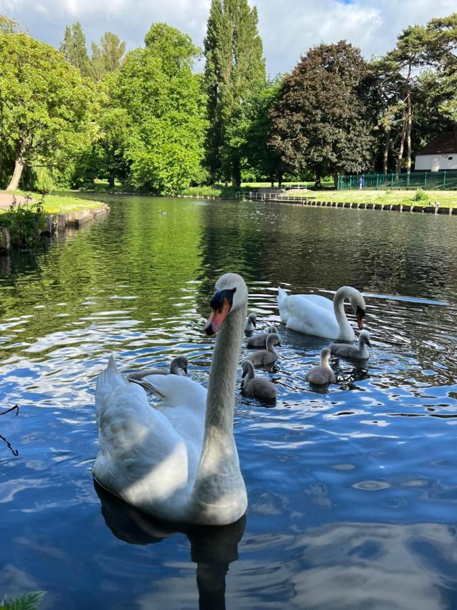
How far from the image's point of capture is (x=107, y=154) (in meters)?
73.6

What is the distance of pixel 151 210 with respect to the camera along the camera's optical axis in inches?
1588

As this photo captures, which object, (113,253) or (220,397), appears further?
(113,253)

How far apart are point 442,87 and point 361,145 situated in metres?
9.34

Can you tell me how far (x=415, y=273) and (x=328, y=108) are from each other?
47926 mm

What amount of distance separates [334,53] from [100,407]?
6433 cm

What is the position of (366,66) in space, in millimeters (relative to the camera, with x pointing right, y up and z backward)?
(14745, 25406, -61656)

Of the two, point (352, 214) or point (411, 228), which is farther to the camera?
point (352, 214)

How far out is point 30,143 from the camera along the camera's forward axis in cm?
3678

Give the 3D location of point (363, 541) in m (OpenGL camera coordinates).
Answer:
(0.91, -1.58, -3.88)

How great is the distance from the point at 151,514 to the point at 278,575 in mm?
1003

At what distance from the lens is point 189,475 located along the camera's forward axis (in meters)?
3.92

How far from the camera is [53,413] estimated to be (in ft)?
18.8

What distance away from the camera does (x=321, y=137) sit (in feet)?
193

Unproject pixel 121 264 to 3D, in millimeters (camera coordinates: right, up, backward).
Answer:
(-2953, 1112, -15945)

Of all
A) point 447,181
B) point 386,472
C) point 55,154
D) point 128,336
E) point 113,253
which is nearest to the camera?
point 386,472

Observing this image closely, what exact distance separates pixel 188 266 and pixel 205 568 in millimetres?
12857

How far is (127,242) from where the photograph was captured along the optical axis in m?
21.2

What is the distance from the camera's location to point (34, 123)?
117 ft

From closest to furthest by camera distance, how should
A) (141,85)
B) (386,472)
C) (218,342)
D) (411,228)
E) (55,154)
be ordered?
(218,342) < (386,472) < (411,228) < (55,154) < (141,85)

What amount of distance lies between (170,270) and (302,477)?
11.0 meters

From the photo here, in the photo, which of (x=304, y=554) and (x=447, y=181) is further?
(x=447, y=181)

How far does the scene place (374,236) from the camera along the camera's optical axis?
25359 mm
